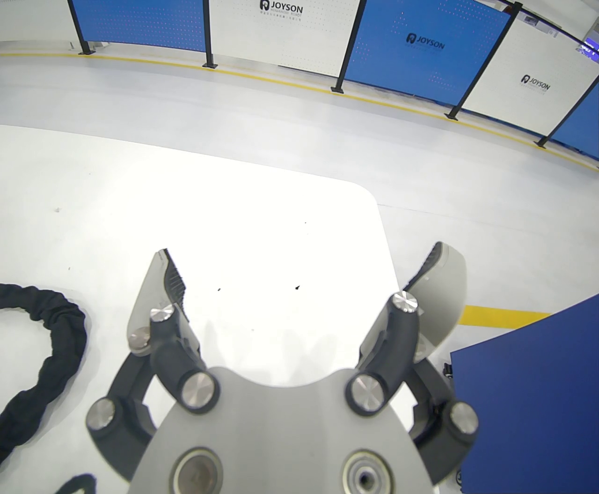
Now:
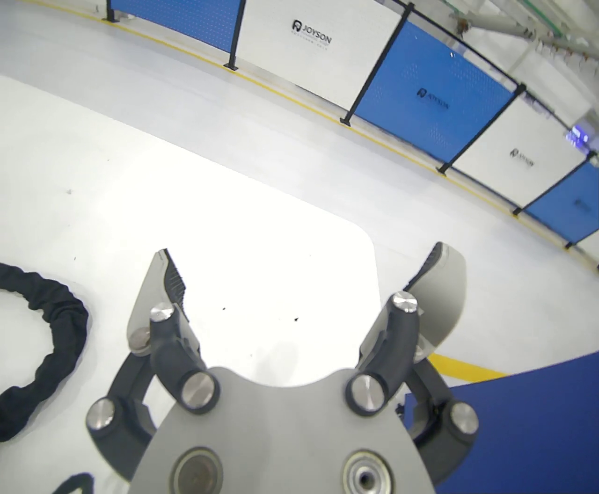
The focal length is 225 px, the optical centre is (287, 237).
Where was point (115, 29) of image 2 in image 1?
[93, 59]
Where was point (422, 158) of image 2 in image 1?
[428, 108]
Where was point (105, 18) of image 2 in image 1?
[82, 52]
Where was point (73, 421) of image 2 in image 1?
[83, 418]
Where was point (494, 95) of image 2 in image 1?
[490, 22]
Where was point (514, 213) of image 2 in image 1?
[540, 144]
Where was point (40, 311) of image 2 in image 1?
[41, 321]
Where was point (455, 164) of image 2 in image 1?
[464, 106]
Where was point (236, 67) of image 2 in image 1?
[215, 64]
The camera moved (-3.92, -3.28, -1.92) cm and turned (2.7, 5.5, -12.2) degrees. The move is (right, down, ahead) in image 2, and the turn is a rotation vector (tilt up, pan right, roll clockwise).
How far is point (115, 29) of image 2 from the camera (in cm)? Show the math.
Same point in image 1: (93, 59)
Lens distortion: too large to triangulate
Depth: about 211.1 cm
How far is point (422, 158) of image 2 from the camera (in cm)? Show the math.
Same point in image 1: (428, 108)
Lens distortion: too large to triangulate
Depth: about 276.5 cm
